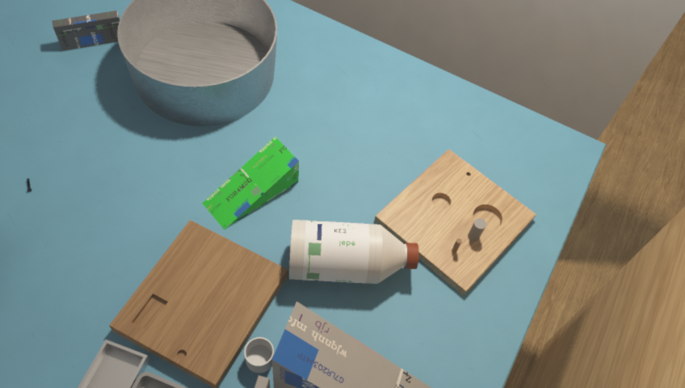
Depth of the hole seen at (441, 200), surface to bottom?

0.3 in

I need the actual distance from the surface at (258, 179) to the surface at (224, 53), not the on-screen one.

9.3 in

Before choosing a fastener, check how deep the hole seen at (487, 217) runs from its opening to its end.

0.4 in

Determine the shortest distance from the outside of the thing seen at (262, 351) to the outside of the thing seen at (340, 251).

2.9 in

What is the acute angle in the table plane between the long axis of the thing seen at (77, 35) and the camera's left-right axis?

18°

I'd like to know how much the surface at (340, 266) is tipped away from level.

55°

